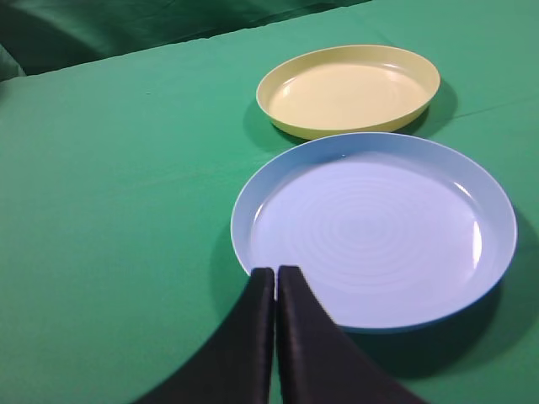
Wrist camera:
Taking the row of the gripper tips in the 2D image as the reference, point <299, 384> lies below it.
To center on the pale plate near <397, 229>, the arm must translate right.
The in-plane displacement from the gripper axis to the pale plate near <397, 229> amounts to 9.3 centimetres to the right and 6.8 centimetres down.
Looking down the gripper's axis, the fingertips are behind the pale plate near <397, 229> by 18.0 centimetres.
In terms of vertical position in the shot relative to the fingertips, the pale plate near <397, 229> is further up.
